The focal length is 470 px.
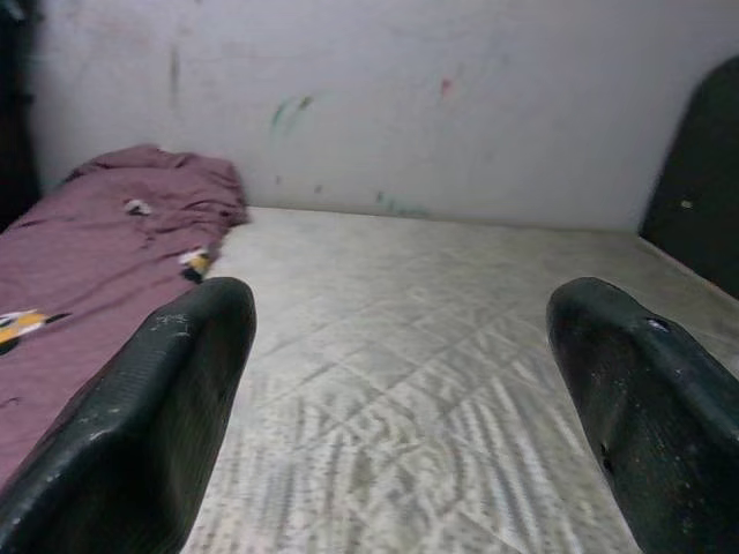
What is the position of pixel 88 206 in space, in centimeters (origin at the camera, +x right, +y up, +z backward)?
(-64.1, 16.1, -106.3)

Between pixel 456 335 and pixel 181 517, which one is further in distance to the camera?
pixel 456 335

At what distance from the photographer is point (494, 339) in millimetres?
866

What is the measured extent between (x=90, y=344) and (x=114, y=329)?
4.5cm

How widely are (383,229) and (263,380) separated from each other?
69.0cm

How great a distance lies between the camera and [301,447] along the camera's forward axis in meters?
0.602

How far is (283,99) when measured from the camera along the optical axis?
125.6 centimetres

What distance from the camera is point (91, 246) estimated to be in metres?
0.952

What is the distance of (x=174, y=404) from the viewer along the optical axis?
6.5cm

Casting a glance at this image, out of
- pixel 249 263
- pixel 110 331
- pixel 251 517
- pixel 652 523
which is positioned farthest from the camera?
pixel 249 263

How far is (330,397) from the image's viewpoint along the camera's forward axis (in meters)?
0.688

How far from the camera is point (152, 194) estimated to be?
114.3 cm

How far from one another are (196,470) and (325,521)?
0.498m

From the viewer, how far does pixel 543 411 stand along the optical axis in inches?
27.90

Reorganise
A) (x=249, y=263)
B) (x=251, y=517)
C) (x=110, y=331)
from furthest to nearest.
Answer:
(x=249, y=263) → (x=110, y=331) → (x=251, y=517)

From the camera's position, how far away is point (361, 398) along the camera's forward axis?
2.271 feet

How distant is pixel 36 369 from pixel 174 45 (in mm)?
889

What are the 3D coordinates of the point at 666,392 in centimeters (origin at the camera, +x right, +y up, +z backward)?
(4.1, -1.6, -6.5)

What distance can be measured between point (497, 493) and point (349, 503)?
0.592 ft

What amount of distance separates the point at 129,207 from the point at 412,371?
0.781 meters

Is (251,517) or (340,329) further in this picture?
(340,329)

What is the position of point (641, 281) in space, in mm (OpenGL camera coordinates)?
(684, -10, -1182)

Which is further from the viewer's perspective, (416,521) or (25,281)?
(25,281)
